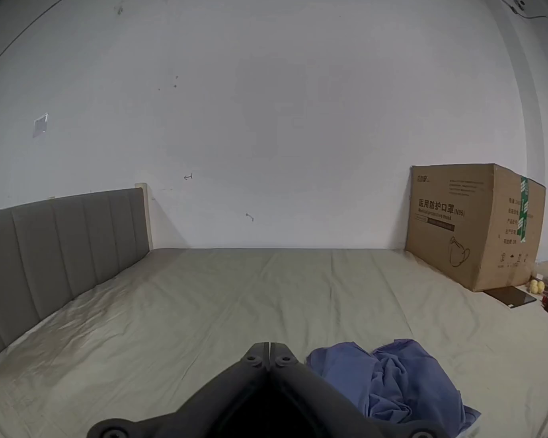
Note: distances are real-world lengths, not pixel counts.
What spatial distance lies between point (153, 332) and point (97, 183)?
47.52 inches

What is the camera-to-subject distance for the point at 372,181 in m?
1.146

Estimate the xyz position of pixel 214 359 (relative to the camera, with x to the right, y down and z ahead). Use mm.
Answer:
(-119, 275, 377)

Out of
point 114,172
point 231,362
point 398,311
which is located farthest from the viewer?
point 114,172

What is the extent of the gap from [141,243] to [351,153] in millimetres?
1192

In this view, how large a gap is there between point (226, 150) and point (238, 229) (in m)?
0.419

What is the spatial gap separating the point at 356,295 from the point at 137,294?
2.327ft

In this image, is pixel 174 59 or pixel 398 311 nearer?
pixel 398 311

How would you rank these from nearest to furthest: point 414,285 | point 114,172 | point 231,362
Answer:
point 231,362
point 414,285
point 114,172

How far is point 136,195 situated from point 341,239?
111.1cm

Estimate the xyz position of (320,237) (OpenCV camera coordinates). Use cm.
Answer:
(25.2, 9.9, 119.1)

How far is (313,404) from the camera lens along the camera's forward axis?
0.055 meters

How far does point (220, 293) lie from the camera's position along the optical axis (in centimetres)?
66.3

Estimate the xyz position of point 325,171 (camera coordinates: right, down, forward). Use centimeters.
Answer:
(26.6, -25.0, 114.1)

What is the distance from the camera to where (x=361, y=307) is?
1.889 feet

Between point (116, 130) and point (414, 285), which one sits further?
point (116, 130)

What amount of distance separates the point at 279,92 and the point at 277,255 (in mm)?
836

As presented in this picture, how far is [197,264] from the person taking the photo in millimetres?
925

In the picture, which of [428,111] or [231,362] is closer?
[231,362]

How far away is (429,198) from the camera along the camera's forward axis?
97.8 centimetres

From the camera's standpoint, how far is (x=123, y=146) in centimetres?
111.5

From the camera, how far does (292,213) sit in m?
1.175

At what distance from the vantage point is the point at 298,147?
3.687 ft
